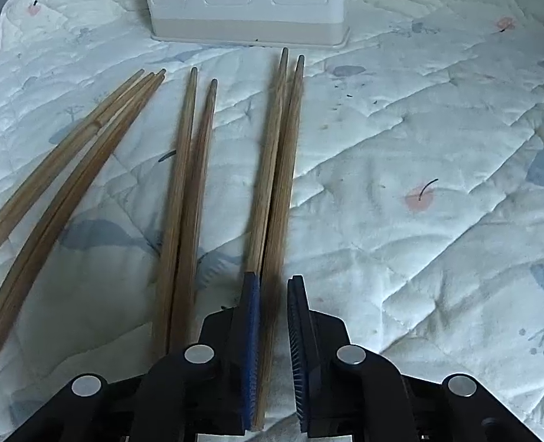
Q: Along the viewing direction, how far away is the quilted cloth at (x=447, y=177) in cm? Leave out the unit. Not visible? Then just say 'unknown'.
A: 16.8
